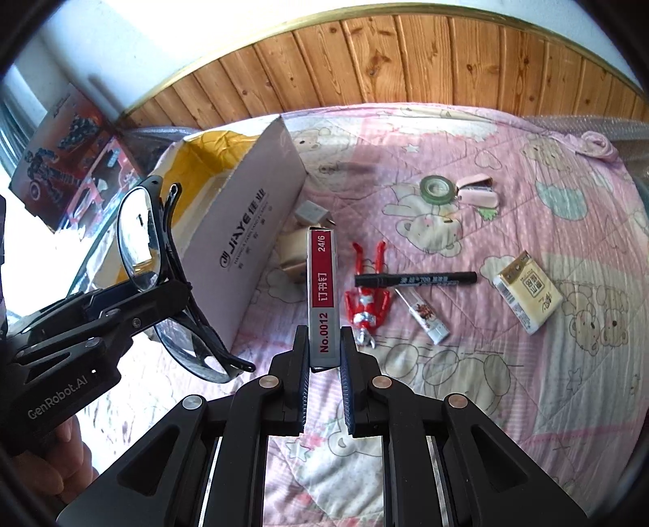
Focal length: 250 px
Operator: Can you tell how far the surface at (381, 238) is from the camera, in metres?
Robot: About 0.295 metres.
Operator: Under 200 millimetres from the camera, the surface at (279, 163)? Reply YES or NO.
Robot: NO
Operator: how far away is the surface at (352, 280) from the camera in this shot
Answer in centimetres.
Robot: About 28.1 centimetres.
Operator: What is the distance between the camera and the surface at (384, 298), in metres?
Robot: Around 0.255 metres.
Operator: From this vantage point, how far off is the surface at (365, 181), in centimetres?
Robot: 34.4 centimetres or so.
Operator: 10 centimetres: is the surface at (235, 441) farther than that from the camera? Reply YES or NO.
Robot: NO
